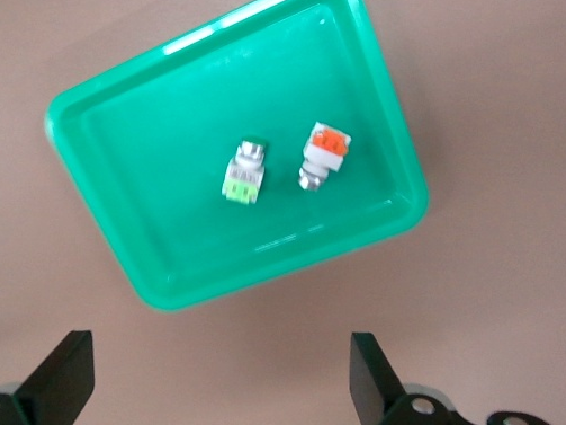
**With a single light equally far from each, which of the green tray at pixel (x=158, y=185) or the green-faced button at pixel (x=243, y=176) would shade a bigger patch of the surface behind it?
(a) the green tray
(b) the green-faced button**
a

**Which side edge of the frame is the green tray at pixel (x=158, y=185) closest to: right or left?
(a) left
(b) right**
a

